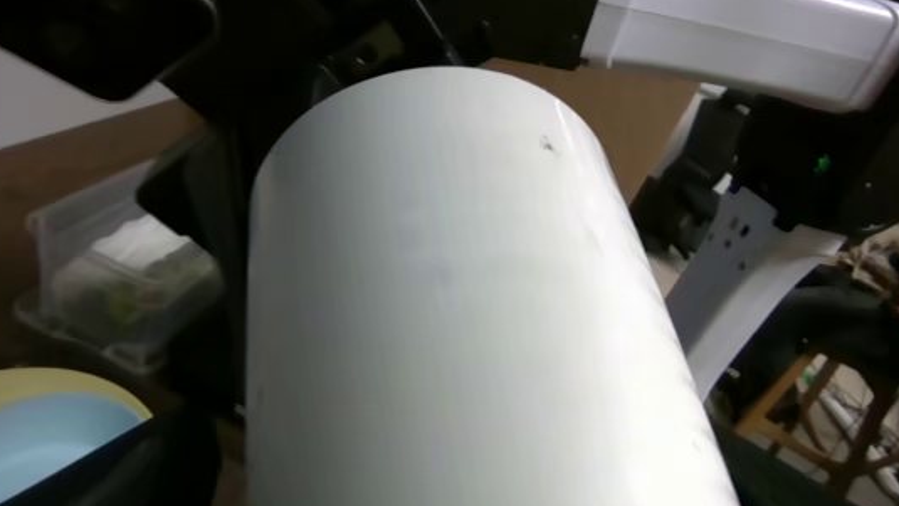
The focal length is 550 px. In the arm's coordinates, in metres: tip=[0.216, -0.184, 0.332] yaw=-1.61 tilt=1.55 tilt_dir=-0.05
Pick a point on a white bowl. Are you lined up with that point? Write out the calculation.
White bowl: at (15, 446)
Going straight down, the gripper lands at: (430, 431)
Error right in the picture ≈ -0.187 m
Error up in the picture ≈ 0.199 m (measured in the arm's xy plane; from this camera angle, the point appears below the landing spot)
Picture right, in the arm's axes = (cos(yaw), sin(yaw)) = (cos(-1.61), sin(-1.61)) = (-0.039, -0.999)
Picture up, in the arm's axes = (-sin(yaw), cos(yaw)) = (0.999, -0.039)
Move = error right · picture right + error up · picture up = -0.187 · (-0.039, -0.999) + 0.199 · (0.999, -0.039) = (0.206, 0.179) m
Target = tip + move = (0.216, -0.184) + (0.206, 0.179) = (0.422, -0.005) m
Length of the move = √(0.206² + 0.179²) = 0.273 m
Lined up (within 0.02 m)? 0.273 ≥ 0.02, so no
